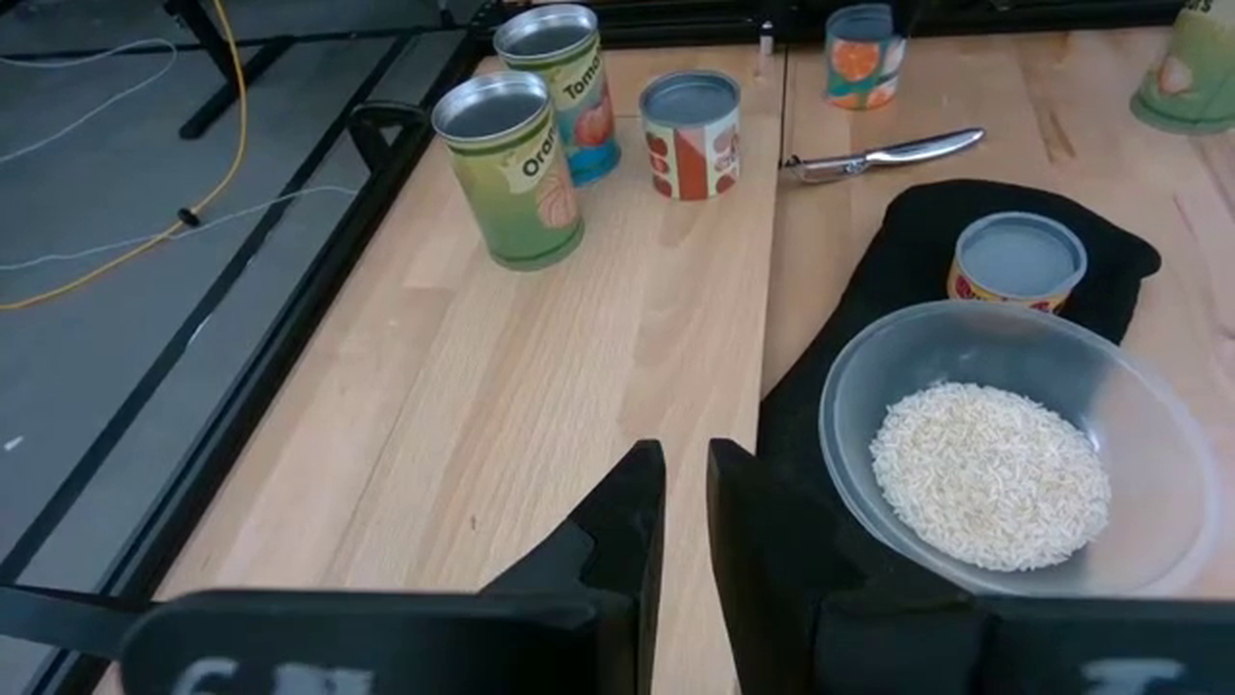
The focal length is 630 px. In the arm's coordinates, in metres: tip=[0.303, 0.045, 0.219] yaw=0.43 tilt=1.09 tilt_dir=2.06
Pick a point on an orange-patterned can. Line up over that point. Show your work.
Orange-patterned can: at (1023, 261)
Where the gripper would land: below the picture
Error right in the picture ~ 0.196 m
Error up in the picture ~ 0.212 m
Picture right, in the arm's axes = (cos(yaw), sin(yaw)) = (cos(0.43), sin(0.43)) = (0.909, 0.417)
Picture up, in the arm's axes = (-sin(yaw), cos(yaw)) = (-0.417, 0.909)
Move = error right * picture right + error up * picture up = 0.196 * (0.909, 0.417) + 0.212 * (-0.417, 0.909) = (0.090, 0.274) m
Target = tip + move = (0.303, 0.045) + (0.090, 0.274) = (0.393, 0.319) m
Length of the move = sqrt(0.090**2 + 0.274**2) = 0.288 m
Lined up before the move (within 0.02 m)? 0.288 >= 0.02, so no
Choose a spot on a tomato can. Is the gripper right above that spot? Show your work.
Tomato can: at (687, 103)
Where the gripper would land: below the picture
Error right in the picture ~ 0.019 m
Error up in the picture ~ 0.326 m
Picture right, in the arm's axes = (cos(yaw), sin(yaw)) = (cos(0.43), sin(0.43)) = (0.909, 0.417)
Picture up, in the arm's axes = (-sin(yaw), cos(yaw)) = (-0.417, 0.909)
Move = error right * picture right + error up * picture up = 0.019 * (0.909, 0.417) + 0.326 * (-0.417, 0.909) = (-0.119, 0.304) m
Target = tip + move = (0.303, 0.045) + (-0.119, 0.304) = (0.184, 0.349) m
Length of the move = sqrt((-0.119)**2 + 0.304**2) = 0.326 m
Lined up (within 0.02 m)? 0.326 >= 0.02, so no
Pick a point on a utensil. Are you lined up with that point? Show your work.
Utensil: at (824, 170)
Where the gripper would land: below the picture
Error right in the picture ~ 0.122 m
Error up in the picture ~ 0.363 m
Picture right, in the arm's axes = (cos(yaw), sin(yaw)) = (cos(0.43), sin(0.43)) = (0.909, 0.417)
Picture up, in the arm's axes = (-sin(yaw), cos(yaw)) = (-0.417, 0.909)
Move = error right * picture right + error up * picture up = 0.122 * (0.909, 0.417) + 0.363 * (-0.417, 0.909) = (-0.040, 0.381) m
Target = tip + move = (0.303, 0.045) + (-0.040, 0.381) = (0.263, 0.426) m
Length of the move = sqrt((-0.040)**2 + 0.381**2) = 0.383 m
Lined up (within 0.02 m)? 0.383 >= 0.02, so no
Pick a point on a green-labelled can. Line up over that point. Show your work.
Green-labelled can: at (494, 126)
Where the gripper would land: below the picture
Error right in the picture ~ -0.095 m
Error up in the picture ~ 0.283 m
Picture right, in the arm's axes = (cos(yaw), sin(yaw)) = (cos(0.43), sin(0.43)) = (0.909, 0.417)
Picture up, in the arm's axes = (-sin(yaw), cos(yaw)) = (-0.417, 0.909)
Move = error right * picture right + error up * picture up = -0.095 * (0.909, 0.417) + 0.283 * (-0.417, 0.909) = (-0.204, 0.218) m
Target = tip + move = (0.303, 0.045) + (-0.204, 0.218) = (0.099, 0.263) m
Length of the move = sqrt((-0.204)**2 + 0.218**2) = 0.299 m
Lined up before the move (within 0.02 m)? 0.299 >= 0.02, so no
